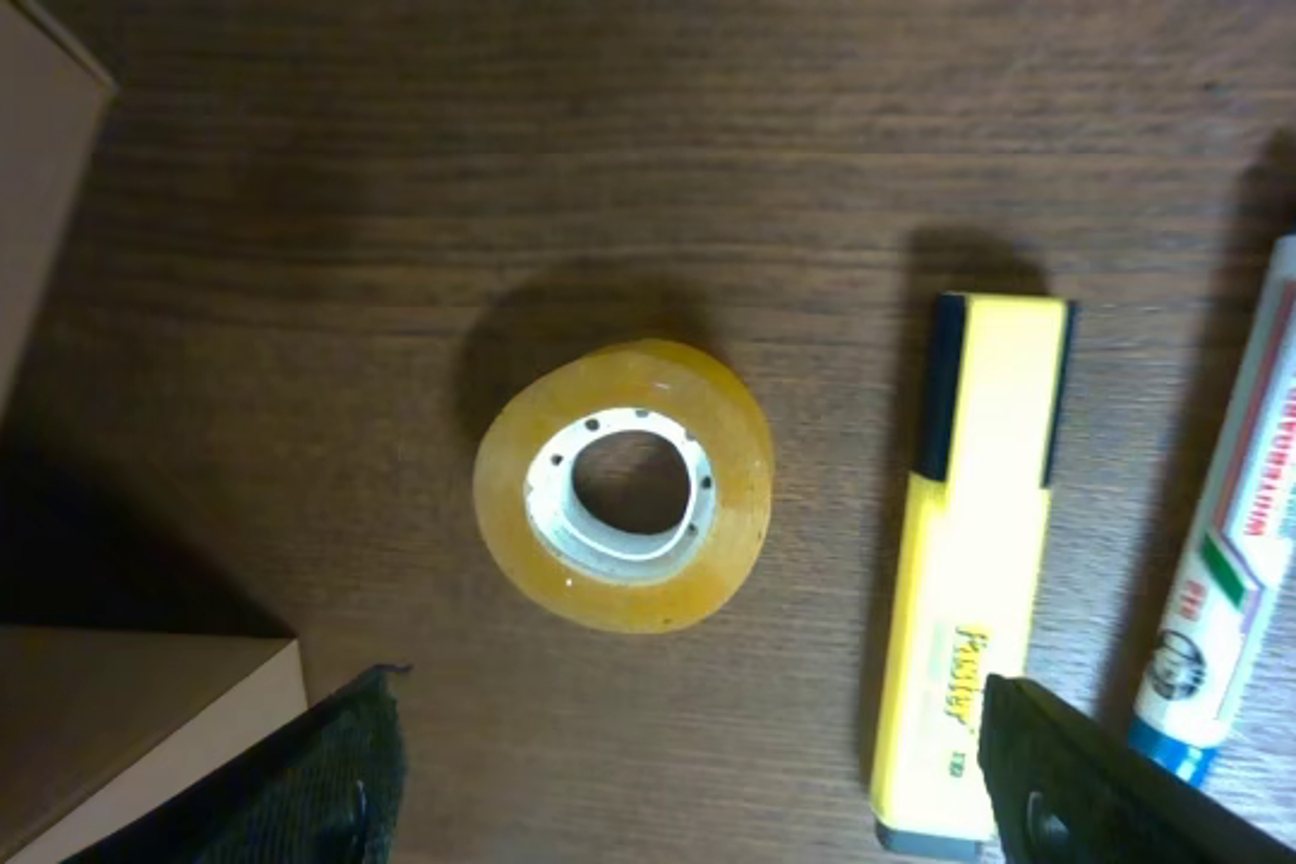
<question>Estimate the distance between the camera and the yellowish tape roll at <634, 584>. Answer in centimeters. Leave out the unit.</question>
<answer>14.9</answer>
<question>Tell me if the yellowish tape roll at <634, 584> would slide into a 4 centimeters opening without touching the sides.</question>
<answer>nope</answer>
